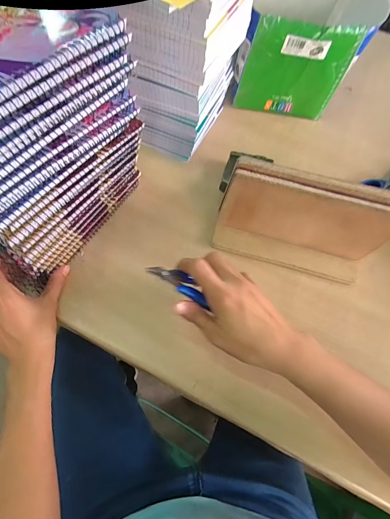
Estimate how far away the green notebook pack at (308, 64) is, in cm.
48.2
